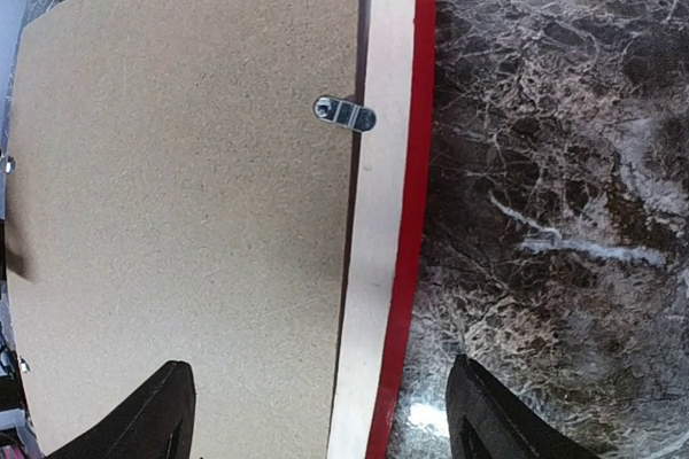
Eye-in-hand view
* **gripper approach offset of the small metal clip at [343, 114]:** 2.5 inches.
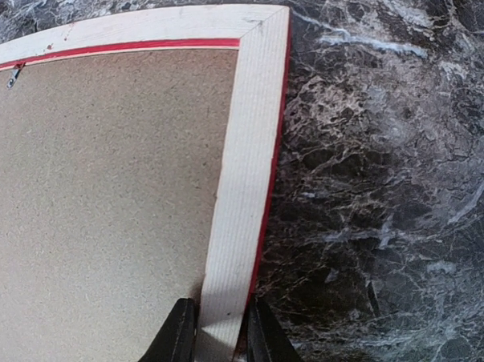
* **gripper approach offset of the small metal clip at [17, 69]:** 3.2 inches.
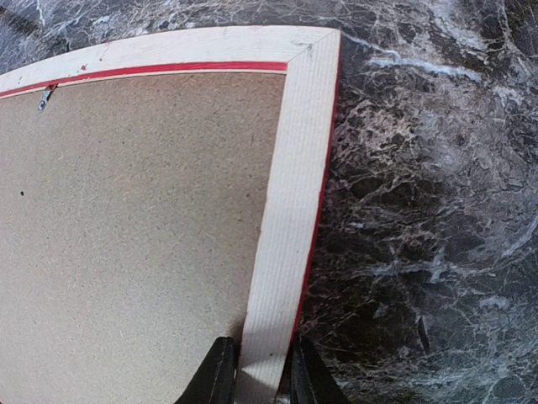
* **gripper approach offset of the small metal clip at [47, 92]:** 3.2 inches.
